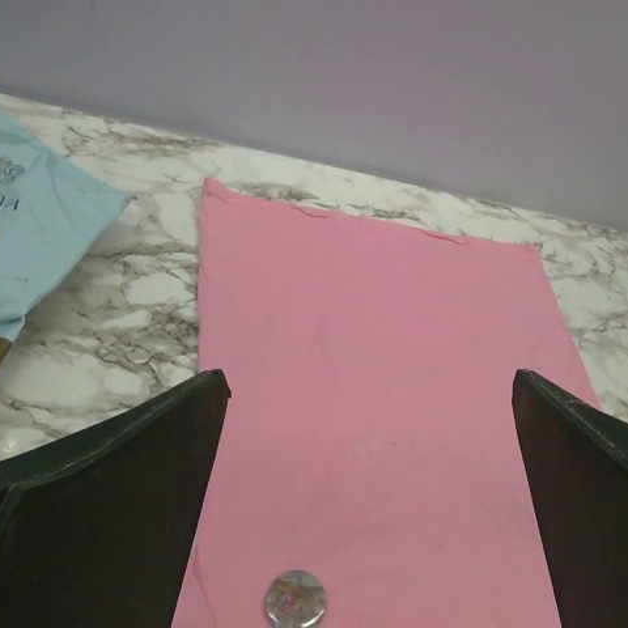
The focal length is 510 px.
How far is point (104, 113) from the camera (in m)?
0.603
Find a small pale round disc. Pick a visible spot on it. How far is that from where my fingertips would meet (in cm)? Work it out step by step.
Where the fingertips would meet: pixel (367, 384), depth ≈ 14.9 cm
Small pale round disc: pixel (297, 605), depth ≈ 37.5 cm
Ahead = object depth − fingertip depth = 37.5 − 14.9 = 22.6 cm
Right of the fingertips ≈ -6.1 cm
Down from the fingertips ≈ 19.1 cm
Total distance = √(ahead² + right² + down²) = √(22.6² + (-6.1)² + 19.1²) = 30.2 cm
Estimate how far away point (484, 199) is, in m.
0.804
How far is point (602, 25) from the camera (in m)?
0.605
